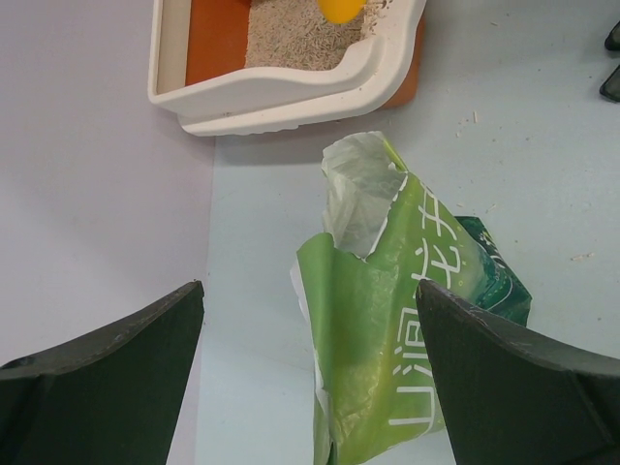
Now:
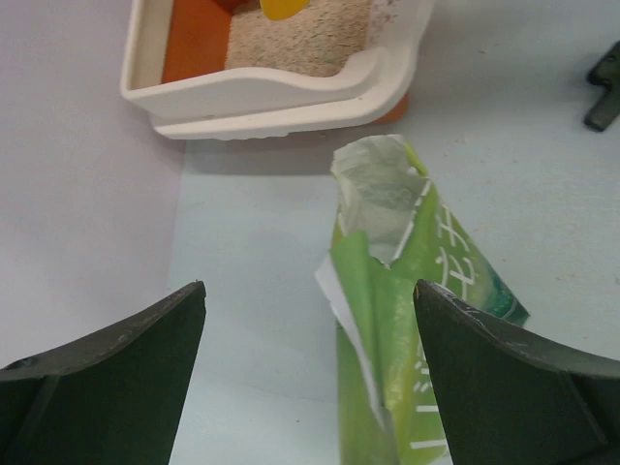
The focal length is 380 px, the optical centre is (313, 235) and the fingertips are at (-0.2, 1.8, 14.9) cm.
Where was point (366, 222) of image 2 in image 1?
[366, 211]
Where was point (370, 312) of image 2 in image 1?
[324, 310]
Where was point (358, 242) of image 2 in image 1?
[321, 244]
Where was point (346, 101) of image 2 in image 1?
[348, 92]
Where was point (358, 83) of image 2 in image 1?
[357, 74]
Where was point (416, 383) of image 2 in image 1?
[396, 366]
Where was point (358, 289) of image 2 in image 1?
[316, 289]
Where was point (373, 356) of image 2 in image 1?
[321, 349]
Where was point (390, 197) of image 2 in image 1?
[384, 188]
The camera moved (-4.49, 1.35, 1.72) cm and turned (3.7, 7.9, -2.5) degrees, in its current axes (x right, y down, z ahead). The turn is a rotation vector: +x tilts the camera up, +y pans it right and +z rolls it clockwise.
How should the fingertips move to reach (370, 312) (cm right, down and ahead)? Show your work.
In image 1: (324, 310)
Lens distortion: small
Without the rotation = (324, 310) rotated by (-3.7, -7.9, 2.5) degrees = (267, 336)
Disparity in x = 267 - 370 = -103 px
Pixels from centre = 267 - 313 = -46 px
Depth = (focal length * move right - pixels from centre * move ahead) / disparity = (380 * (-4.49) - (-46) * 1.72) / (-103) = (-1706.2 - (-79.12)) / (-103) = -1627.08 / (-103) = 15.8 cm
Right of the camera = (x - centre x) * depth / focal length = (370 - 313) * 15.8 / 380 = 2.4 cm
Down from the camera = (y - centre y) * depth / focal length = (312 - 235) * 15.8 / 380 = 3.2 cm
From the fingertips = (right, down, depth) - fingertips = (2.4, 3.2, 15.8) - (-0.2, 1.8, 14.9) = (2.6, 1.4, 0.9) cm
Between the fingers? maybe
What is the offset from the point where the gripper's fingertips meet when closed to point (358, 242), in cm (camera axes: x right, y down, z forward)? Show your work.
In image 1: (321, 244)
Lens distortion: small
Without the rotation = (321, 244) rotated by (-3.7, -7.9, 2.5) degrees = (267, 268)
Disparity in x = 267 - 358 = -91 px
Pixels from centre = 267 - 313 = -46 px
Depth = (focal length * move right - pixels from centre * move ahead) / disparity = (380 * (-4.49) - (-46) * 1.72) / (-91) = (-1706.2 - (-79.12)) / (-91) = -1627.08 / (-91) = 17.9 cm
Right of the camera = (x - centre x) * depth / focal length = (358 - 313) * 17.9 / 380 = 2.1 cm
Down from the camera = (y - centre y) * depth / focal length = (242 - 235) * 17.9 / 380 = 0.3 cm
From the fingertips = (right, down, depth) - fingertips = (2.1, 0.3, 17.9) - (-0.2, 1.8, 14.9) = (2.3, -1.5, 3.0) cm
Between the fingers? no
